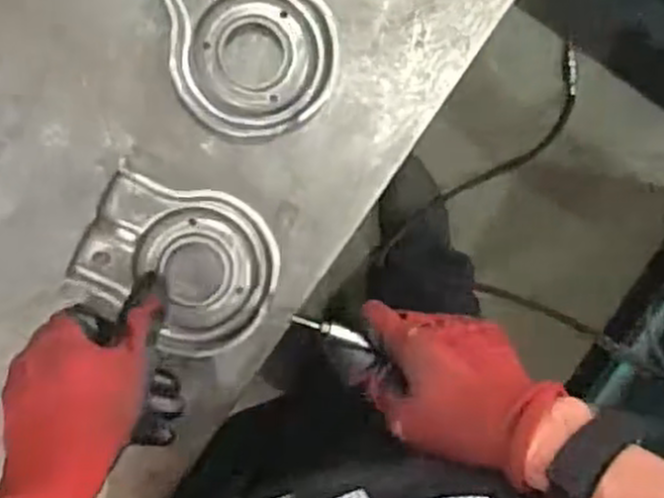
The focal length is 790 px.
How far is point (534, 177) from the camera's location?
1307mm

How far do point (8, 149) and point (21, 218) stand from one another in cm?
4.5

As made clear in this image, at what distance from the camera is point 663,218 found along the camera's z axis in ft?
4.25

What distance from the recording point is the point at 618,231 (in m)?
1.31

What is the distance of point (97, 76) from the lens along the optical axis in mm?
511

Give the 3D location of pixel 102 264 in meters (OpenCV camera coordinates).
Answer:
(-0.146, 0.010, 0.506)

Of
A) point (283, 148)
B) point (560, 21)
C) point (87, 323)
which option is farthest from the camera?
point (560, 21)

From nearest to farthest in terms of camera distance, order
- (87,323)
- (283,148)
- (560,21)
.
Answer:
(87,323) → (283,148) → (560,21)

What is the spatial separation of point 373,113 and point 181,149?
128 mm

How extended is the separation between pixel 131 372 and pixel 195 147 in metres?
0.16

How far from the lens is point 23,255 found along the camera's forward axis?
51.2cm

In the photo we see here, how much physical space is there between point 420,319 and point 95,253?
0.21m

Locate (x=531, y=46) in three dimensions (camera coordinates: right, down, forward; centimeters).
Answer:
(31.7, -32.2, 123.7)

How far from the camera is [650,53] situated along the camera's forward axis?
120.2 cm

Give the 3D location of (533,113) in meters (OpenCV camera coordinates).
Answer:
(0.330, -0.222, 1.274)

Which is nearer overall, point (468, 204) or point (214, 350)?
point (214, 350)

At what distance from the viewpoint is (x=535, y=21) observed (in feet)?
4.01

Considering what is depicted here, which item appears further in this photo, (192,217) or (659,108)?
(659,108)

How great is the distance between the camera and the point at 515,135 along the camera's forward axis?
128.3 cm

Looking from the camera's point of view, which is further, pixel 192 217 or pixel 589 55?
pixel 589 55

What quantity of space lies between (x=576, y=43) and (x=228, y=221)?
0.91m

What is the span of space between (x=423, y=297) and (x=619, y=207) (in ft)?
1.49

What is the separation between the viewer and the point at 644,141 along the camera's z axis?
1268 mm
